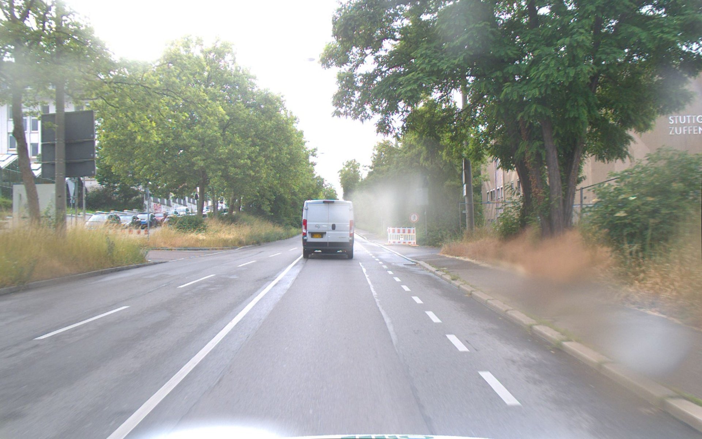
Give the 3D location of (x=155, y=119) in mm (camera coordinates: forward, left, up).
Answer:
(17789, 6063, 2783)

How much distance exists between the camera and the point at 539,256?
1501cm

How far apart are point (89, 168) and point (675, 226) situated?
55.2 ft

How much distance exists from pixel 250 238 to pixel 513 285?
1068 inches

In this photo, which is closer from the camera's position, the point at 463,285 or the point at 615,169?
the point at 615,169

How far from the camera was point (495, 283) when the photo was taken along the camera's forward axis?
42.5ft

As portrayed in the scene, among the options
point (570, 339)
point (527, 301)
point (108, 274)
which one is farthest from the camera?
point (108, 274)

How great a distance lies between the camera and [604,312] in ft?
28.7

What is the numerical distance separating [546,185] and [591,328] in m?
9.49

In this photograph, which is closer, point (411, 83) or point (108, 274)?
point (411, 83)

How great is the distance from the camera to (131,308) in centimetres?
1059

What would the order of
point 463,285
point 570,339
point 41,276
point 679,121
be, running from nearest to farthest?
point 570,339 → point 463,285 → point 41,276 → point 679,121

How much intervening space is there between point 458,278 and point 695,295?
6837 mm

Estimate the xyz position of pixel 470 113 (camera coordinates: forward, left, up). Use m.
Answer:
(21.89, -4.20, 3.61)

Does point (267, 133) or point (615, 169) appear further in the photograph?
point (267, 133)

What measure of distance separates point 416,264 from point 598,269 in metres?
8.42

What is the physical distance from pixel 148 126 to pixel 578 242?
45.7 feet

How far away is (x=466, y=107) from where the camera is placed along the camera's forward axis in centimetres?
2151

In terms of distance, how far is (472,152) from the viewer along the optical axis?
80.4ft

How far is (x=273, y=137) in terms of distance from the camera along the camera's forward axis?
39.5 metres

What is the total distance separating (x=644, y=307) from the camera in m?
9.03

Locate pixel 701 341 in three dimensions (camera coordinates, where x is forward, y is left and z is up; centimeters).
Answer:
(671, -392, -136)

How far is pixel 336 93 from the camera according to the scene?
18.6 metres
